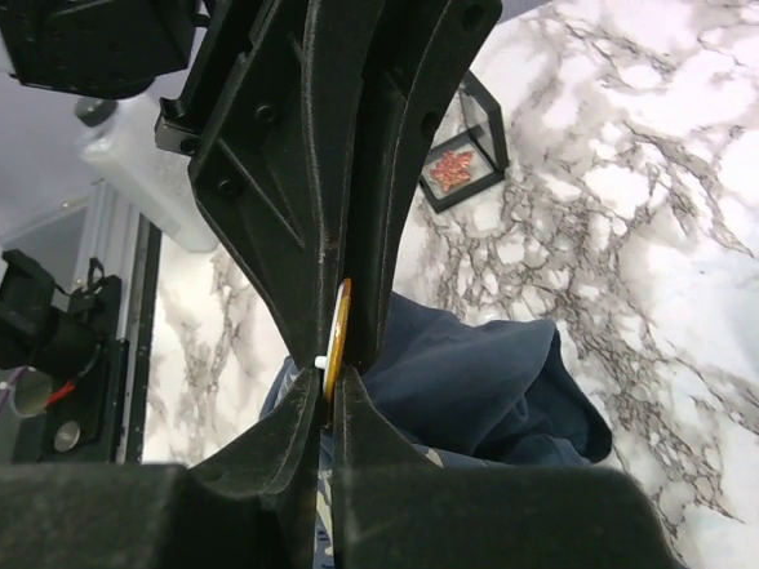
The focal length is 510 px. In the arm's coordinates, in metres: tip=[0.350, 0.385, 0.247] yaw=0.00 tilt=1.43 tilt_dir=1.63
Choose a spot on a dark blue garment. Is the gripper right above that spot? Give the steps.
Dark blue garment: pixel (482, 396)
Where the gripper would land: (462, 512)
Gap right in the picture ≈ 0.037 m
Gap up in the picture ≈ 0.015 m
Picture right, in the arm's axes = (cos(yaw), sin(yaw)) = (cos(0.00), sin(0.00)) = (1.000, 0.000)
Picture up, in the arm's axes = (-sin(yaw), cos(yaw)) = (0.000, 1.000)
Move = gap right × picture right + gap up × picture up = 0.037 × (1.000, 0.000) + 0.015 × (0.000, 1.000) = (0.037, 0.015) m
New position = tip + move = (0.350, 0.385) + (0.037, 0.015) = (0.387, 0.400) m
Length of the move = √(0.037² + 0.015²) = 0.040 m
Lined up (within 0.02 m)? 0.040 ≥ 0.02, so no
